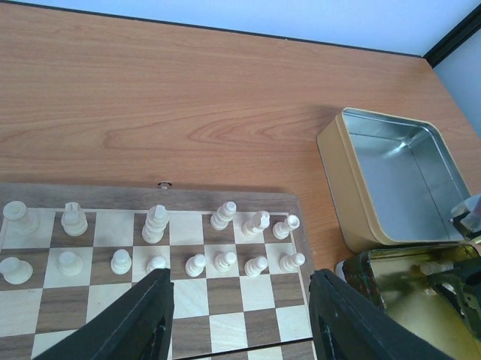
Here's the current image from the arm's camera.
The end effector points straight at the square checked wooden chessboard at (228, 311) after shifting 0.4 in to the left and 5.2 in down.
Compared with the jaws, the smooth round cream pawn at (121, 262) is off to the left.
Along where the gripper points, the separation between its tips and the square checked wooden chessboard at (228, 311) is 4.2 in.
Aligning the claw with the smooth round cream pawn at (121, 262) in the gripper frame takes 3.6 in to the left and 3.0 in down.
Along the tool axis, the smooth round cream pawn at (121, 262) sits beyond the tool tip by 4.0 in.
